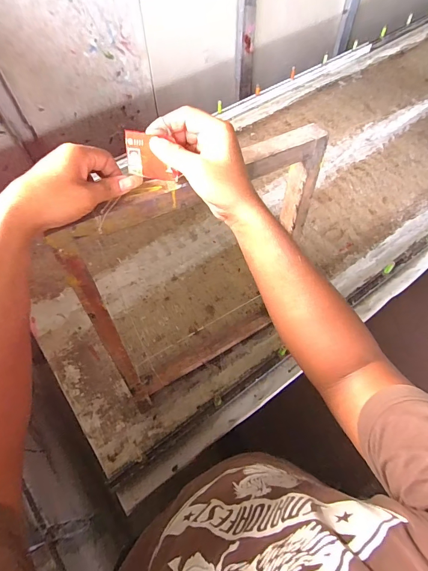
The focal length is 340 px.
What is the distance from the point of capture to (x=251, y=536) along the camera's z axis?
13.28 inches

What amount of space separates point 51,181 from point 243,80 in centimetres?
153.0

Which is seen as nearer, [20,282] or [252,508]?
[20,282]

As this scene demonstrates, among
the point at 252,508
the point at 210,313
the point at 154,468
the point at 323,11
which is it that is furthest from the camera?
the point at 323,11

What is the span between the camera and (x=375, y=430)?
0.333 m

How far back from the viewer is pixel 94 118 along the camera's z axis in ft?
4.501

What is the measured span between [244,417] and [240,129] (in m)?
0.974

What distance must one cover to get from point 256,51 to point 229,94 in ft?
0.656

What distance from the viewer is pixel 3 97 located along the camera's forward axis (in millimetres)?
1101

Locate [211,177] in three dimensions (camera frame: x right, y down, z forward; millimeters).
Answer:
(-3, -112, 355)

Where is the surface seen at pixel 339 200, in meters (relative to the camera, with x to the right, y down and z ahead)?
(0.393, -0.265, 1.061)

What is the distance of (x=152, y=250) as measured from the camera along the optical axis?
3.193ft

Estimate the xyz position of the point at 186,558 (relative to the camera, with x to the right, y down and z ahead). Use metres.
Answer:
(-0.026, 0.263, 0.328)

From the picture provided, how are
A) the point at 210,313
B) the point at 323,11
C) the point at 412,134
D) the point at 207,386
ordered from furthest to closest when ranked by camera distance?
the point at 323,11 > the point at 412,134 > the point at 210,313 > the point at 207,386

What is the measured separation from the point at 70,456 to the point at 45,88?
1.219 meters

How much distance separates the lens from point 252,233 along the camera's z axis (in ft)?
1.239

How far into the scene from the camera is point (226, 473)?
1.604 feet

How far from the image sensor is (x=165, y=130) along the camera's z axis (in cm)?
36.0

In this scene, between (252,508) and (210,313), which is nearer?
(252,508)

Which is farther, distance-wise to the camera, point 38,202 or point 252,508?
point 252,508

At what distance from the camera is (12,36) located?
1008 millimetres

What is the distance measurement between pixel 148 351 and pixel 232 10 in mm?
1343

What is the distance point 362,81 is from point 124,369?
4.593ft
